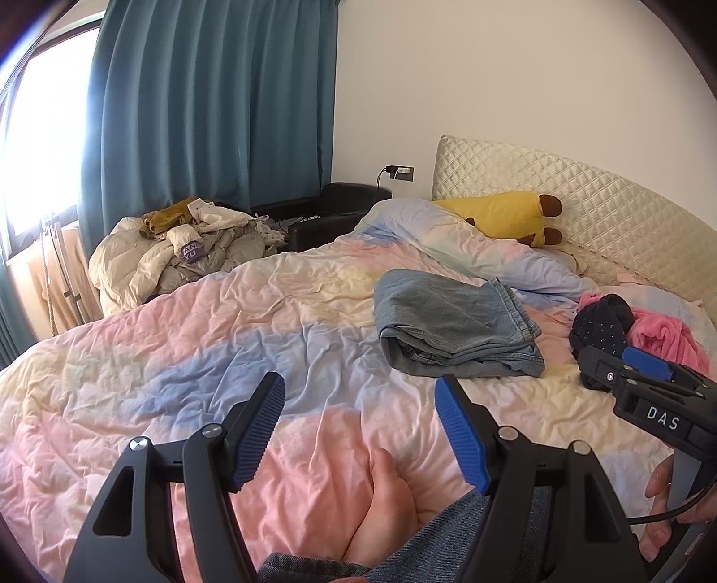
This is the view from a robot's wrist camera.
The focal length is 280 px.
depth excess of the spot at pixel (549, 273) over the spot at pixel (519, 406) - 26.3 centimeters
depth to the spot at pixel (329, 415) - 35.6 centimeters
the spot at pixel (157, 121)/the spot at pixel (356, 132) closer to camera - the spot at pixel (157, 121)
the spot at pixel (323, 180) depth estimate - 190.2 centimeters
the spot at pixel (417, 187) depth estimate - 143.3 centimeters
